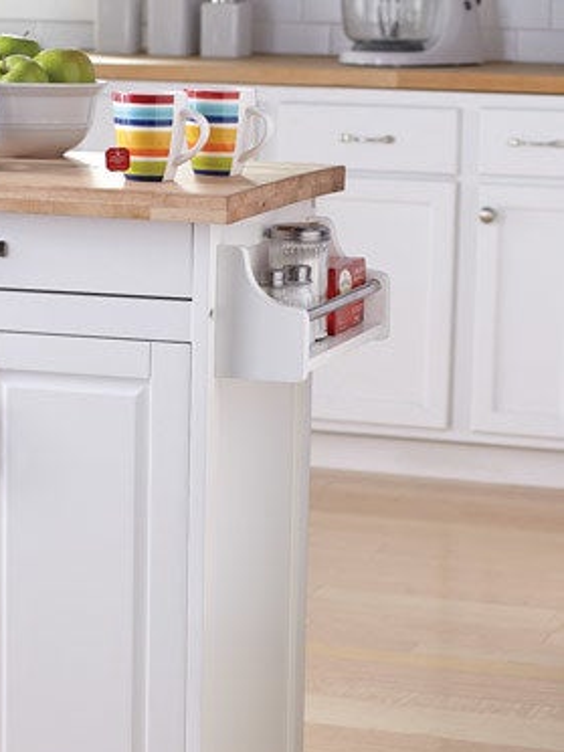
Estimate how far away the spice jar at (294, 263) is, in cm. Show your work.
Edge pixels: (309, 220), (309, 308)
Physical size ≈ 9.9 cm
Apparent size = 308 − 220 = 88 px
Focal length ≈ 3580 px
Distance from the camera = focal length × physical size / apparent size = 3580 × 9.9 / 88 = 402.8 cm
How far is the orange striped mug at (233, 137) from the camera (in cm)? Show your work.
Edge pixels: (228, 87), (228, 176)
Physical size ≈ 10.0 cm
Apparent size = 176 − 87 = 89 px
Distance from the camera = focal length × physical size / apparent size = 3580 × 10.0 / 89 = 402.2 cm
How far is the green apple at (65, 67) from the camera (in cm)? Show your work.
Edge pixels: (40, 65), (93, 65)
Physical size ≈ 6.6 cm
Apparent size = 93 − 40 = 53 px
Distance from the camera = focal length × physical size / apparent size = 3580 × 6.6 / 53 = 445.8 cm
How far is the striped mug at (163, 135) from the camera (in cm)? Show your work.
Edge pixels: (113, 134), (209, 134)
Physical size ≈ 10.7 cm
Apparent size = 209 − 113 = 96 px
Distance from the camera = focal length × physical size / apparent size = 3580 × 10.7 / 96 = 399.0 cm
